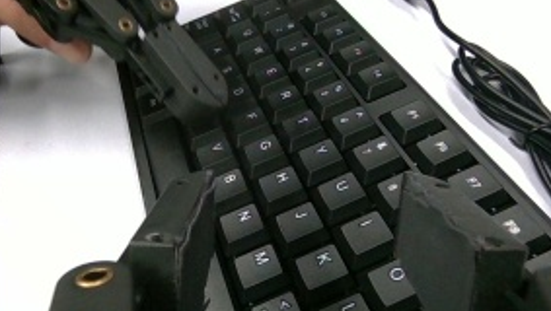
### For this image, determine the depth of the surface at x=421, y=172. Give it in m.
0.16m

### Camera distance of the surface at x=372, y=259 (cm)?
14cm

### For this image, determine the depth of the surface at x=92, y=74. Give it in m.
0.27m

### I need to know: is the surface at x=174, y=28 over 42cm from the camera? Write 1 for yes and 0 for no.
0

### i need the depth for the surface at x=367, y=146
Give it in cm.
17cm

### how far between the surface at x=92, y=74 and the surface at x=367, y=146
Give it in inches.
7in

